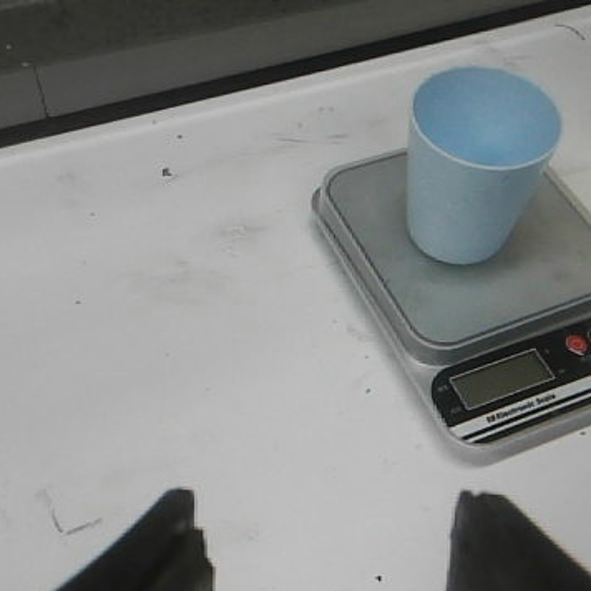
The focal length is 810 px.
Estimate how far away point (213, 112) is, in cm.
57.1
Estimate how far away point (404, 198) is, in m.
0.480
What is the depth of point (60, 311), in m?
0.464
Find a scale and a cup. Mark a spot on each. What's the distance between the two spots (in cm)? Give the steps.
Scale: pixel (528, 344), depth: about 44.4 cm
Cup: pixel (483, 125), depth: about 43.5 cm
Offset in the image plane: about 11.9 cm
Depth offset = 44.4 - 43.5 = 0.9 cm
Total distance = sqrt(offset in the image plane^2 + depth offset^2) = sqrt(11.9^2 + 0.9^2) = 11.9 cm
